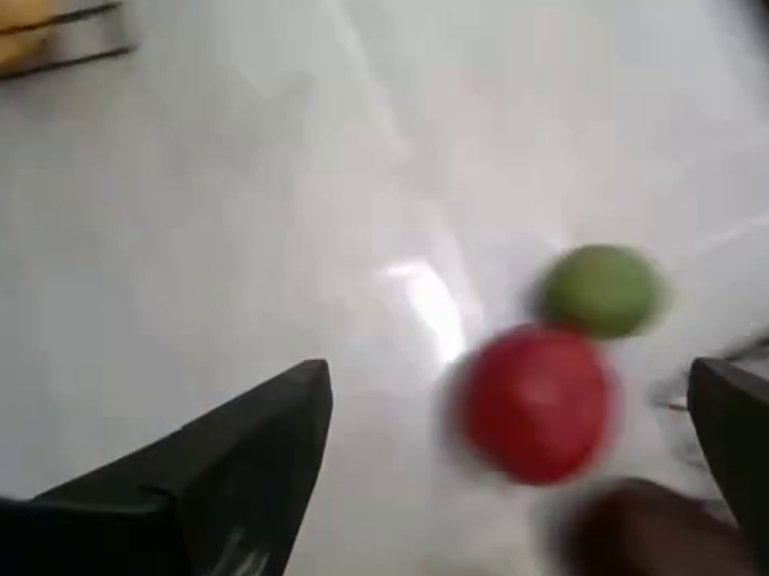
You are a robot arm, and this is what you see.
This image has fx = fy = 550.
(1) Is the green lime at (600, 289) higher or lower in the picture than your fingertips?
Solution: Higher
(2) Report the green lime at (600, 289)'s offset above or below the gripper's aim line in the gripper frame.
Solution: Down: 0.027 m
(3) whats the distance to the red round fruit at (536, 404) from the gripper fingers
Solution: 0.100 m
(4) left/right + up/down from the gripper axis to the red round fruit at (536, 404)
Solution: Right: 0.018 m, down: 0.056 m
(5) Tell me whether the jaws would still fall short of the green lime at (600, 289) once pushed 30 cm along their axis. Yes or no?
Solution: No
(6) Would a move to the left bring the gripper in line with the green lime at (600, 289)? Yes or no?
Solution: No
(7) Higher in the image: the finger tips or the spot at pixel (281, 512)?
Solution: The finger tips
